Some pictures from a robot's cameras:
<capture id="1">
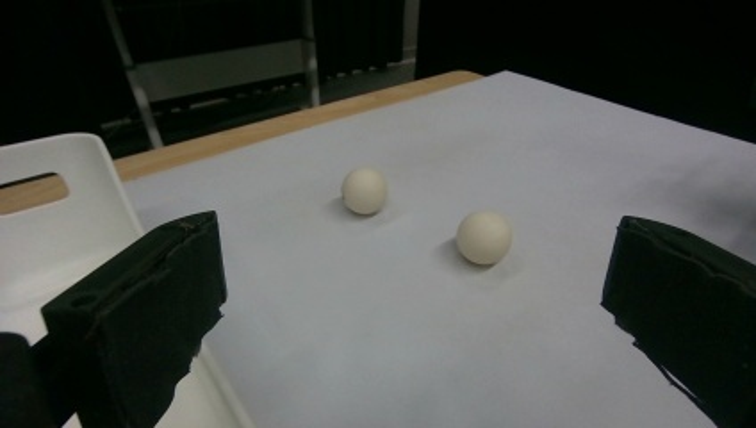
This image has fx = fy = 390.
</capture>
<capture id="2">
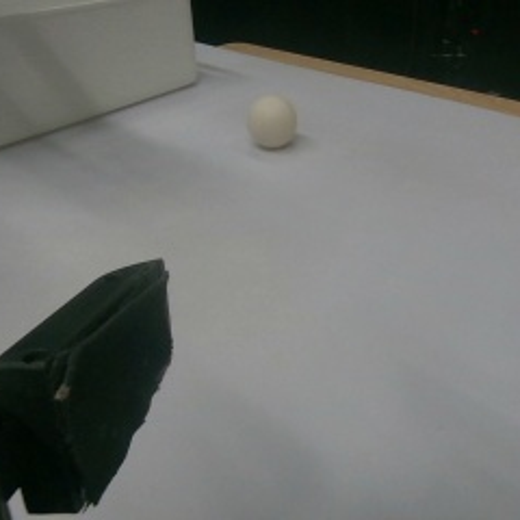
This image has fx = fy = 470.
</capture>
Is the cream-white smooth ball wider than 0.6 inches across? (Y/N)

Y

